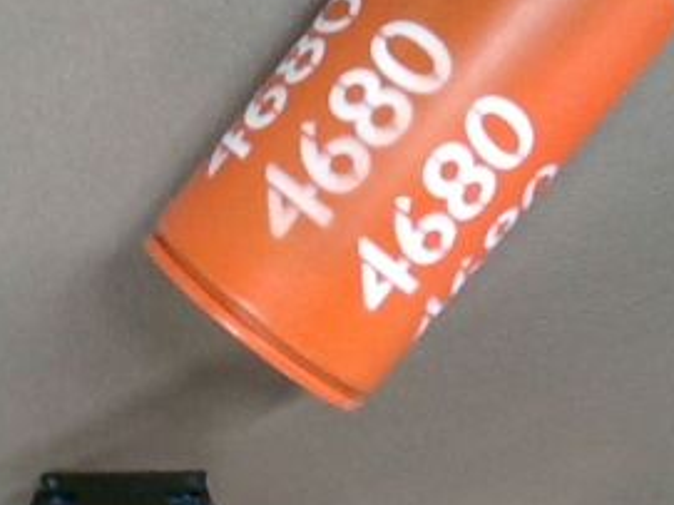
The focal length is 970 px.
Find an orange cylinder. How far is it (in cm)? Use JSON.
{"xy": [506, 11], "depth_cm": 13.5}
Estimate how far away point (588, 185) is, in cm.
18.4
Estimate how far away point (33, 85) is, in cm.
16.8
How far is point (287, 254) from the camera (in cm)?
14.0
